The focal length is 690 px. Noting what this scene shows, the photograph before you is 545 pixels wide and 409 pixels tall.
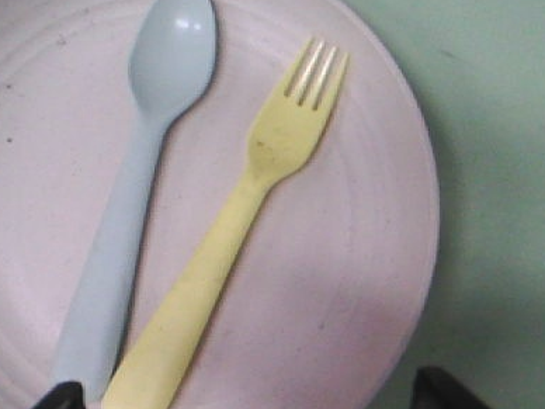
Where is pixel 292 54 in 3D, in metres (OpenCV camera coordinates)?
(0.008, -0.058, 0.272)

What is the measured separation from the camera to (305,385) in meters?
0.239

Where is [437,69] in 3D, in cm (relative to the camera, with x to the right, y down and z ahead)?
(6.5, -5.3, 27.9)

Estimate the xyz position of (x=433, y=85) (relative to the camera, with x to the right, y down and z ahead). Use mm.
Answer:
(63, -47, 278)

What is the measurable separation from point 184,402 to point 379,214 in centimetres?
9.9

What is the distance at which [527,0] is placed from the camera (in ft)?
0.941

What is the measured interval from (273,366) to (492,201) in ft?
0.342

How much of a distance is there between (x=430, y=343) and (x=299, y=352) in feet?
0.160

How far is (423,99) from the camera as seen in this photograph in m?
0.276

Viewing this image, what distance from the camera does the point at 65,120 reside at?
27.0cm

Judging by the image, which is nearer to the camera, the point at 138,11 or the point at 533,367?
the point at 533,367

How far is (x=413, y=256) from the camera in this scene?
240 mm

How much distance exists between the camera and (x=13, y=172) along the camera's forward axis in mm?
264

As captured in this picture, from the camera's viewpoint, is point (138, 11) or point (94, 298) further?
point (138, 11)

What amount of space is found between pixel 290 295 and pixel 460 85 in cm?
10.7

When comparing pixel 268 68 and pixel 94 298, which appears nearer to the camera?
pixel 94 298

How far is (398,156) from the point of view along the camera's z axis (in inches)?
10.01

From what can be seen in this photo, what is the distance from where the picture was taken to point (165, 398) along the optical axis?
0.241 m

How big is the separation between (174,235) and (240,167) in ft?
0.119

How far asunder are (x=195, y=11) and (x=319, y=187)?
0.082 meters

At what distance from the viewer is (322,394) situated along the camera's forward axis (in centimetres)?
23.3
